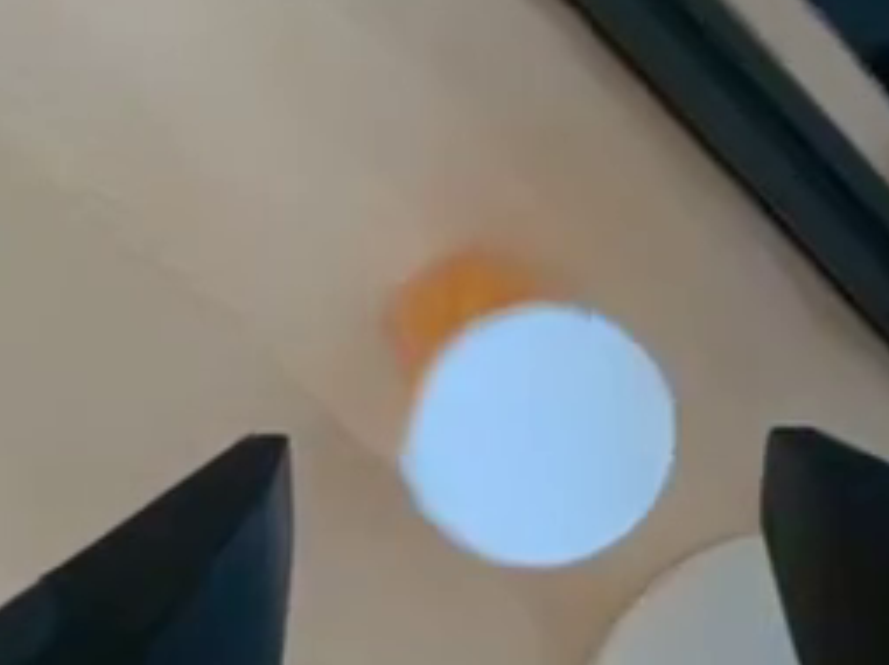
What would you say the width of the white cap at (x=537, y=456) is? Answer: roughly 4.7 cm
